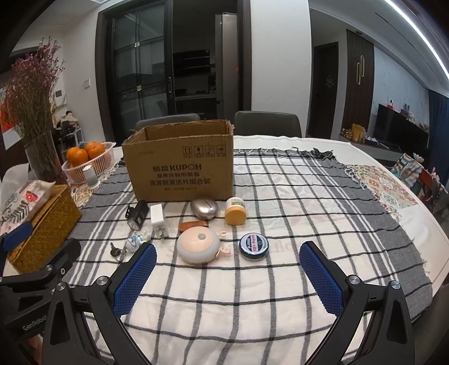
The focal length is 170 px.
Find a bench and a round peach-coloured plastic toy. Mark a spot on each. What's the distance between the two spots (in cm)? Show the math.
Bench: at (280, 280), depth ≈ 22.6 cm
Round peach-coloured plastic toy: at (198, 248), depth ≈ 24.6 cm
Gap across the image ≈ 13.2 cm
Depth gap = 24.6 − 22.6 = 2.0 cm
Total distance = √(gap across the image² + depth gap²) = √(13.2² + 2.0²) = 13.4 cm
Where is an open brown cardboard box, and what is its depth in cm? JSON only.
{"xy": [182, 166], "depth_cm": 32.7}
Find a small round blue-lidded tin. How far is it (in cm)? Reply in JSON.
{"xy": [253, 246], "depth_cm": 26.2}
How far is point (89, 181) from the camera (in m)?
0.427
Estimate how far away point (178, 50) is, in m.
2.451
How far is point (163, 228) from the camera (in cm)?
28.5
